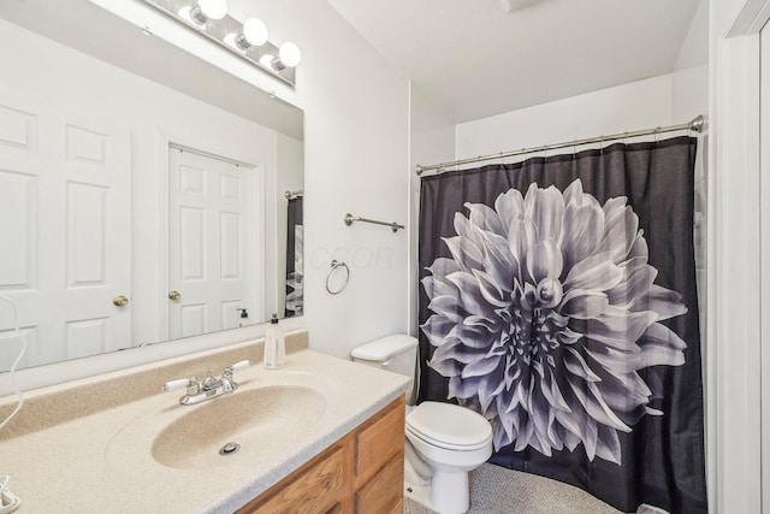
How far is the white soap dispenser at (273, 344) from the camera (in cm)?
112.7
